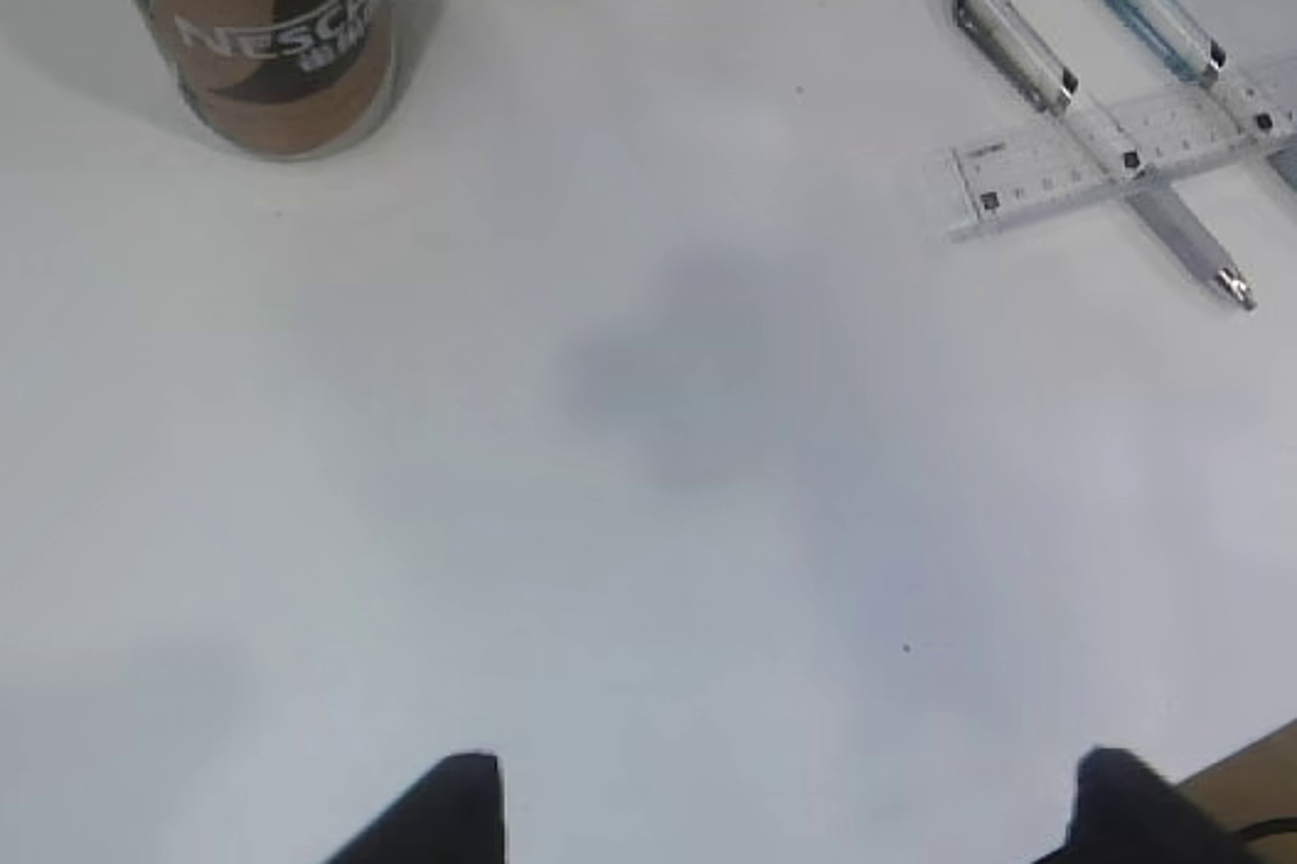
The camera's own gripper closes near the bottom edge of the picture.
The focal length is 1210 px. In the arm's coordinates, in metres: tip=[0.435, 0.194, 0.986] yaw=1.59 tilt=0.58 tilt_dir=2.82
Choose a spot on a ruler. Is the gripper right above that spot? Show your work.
Ruler: pixel (997, 183)
Spot straight below the gripper: (611, 770)
Error right in the image ≈ 0.113 m
Error up in the image ≈ 0.177 m
Image right, in the arm's axes = (cos(yaw), sin(yaw)) = (cos(1.59), sin(1.59)) = (-0.019, 1.000)
Image up, in the arm's axes = (-sin(yaw), cos(yaw)) = (-1.000, -0.019)
Move = error right · image right + error up · image up = 0.113 · (-0.019, 1.000) + 0.177 · (-1.000, -0.019) = (-0.179, 0.110) m
New position = tip + move = (0.435, 0.194) + (-0.179, 0.110) = (0.256, 0.304) m
Length of the move = √((-0.179)² + 0.110²) = 0.210 m
Lined up (within 0.02 m)? 0.210 ≥ 0.02, so no
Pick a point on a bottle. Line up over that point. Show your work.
Bottle: pixel (281, 52)
Spot straight below the gripper: (611, 770)
Error right in the image ≈ -0.084 m
Error up in the image ≈ 0.164 m
Image right, in the arm's axes = (cos(yaw), sin(yaw)) = (cos(1.59), sin(1.59)) = (-0.019, 1.000)
Image up, in the arm's axes = (-sin(yaw), cos(yaw)) = (-1.000, -0.019)
Move = error right · image right + error up · image up = -0.084 · (-0.019, 1.000) + 0.164 · (-1.000, -0.019) = (-0.162, -0.087) m
New position = tip + move = (0.435, 0.194) + (-0.162, -0.087) = (0.273, 0.107) m
Length of the move = √((-0.162)² + (-0.087)²) = 0.184 m
Lined up before moving (within 0.02 m)? 0.184 ≥ 0.02, so no
